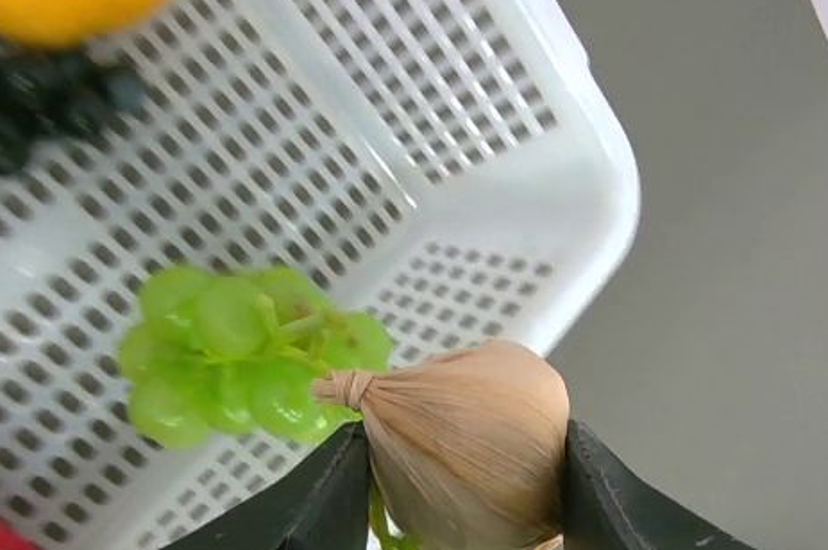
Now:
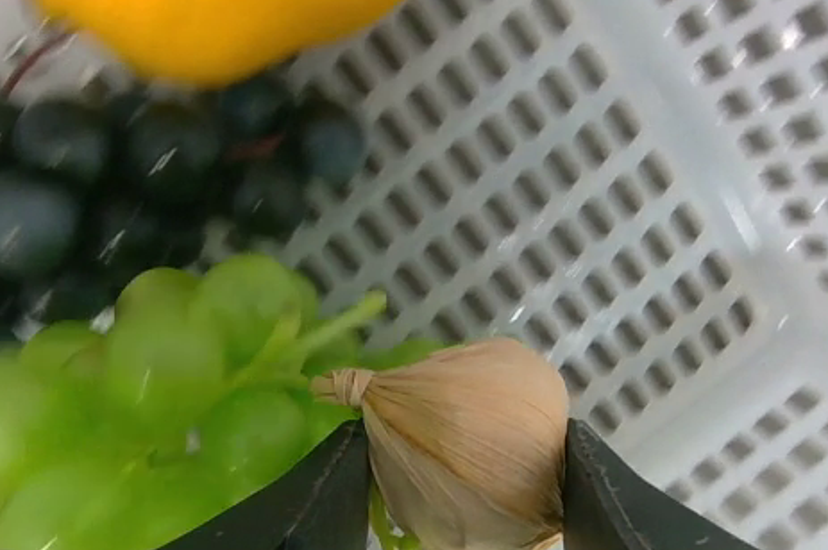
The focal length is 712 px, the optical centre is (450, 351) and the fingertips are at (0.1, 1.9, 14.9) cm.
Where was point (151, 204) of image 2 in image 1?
[16, 118]
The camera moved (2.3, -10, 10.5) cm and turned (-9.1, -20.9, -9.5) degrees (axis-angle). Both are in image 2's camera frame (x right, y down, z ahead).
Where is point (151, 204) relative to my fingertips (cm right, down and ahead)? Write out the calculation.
In image 1: (16, 118)
Lens distortion: small
Corrected for the turn = (16, 118) rotated by (9.1, 20.9, 9.5) degrees = (349, -21)
Parallax in y = -21 − 204 = -225 px
Pixels from centre = -21 − 351 = -372 px
Depth = (focal length × move down − pixels from centre × move ahead) ÷ parallax = (712 × (-10) − (-372) × 10.5) ÷ (-225) = (-7120 − (-3906)) ÷ (-225) = -3214 ÷ (-225) = 14.3 cm
Right of the camera = (x − centre x) × depth ÷ focal length = (151 − 450) × 14.3 ÷ 712 = -6.0 cm
Down from the camera = (y − centre y) × depth ÷ focal length = (204 − 351) × 14.3 ÷ 712 = -3.0 cm
From the fingertips = (right, down, depth) − fingertips = (-6.0, -3.0, 14.3) − (0.1, 1.9, 14.9) = (-6.1, -4.9, -0.6) cm
Between the fingers? no
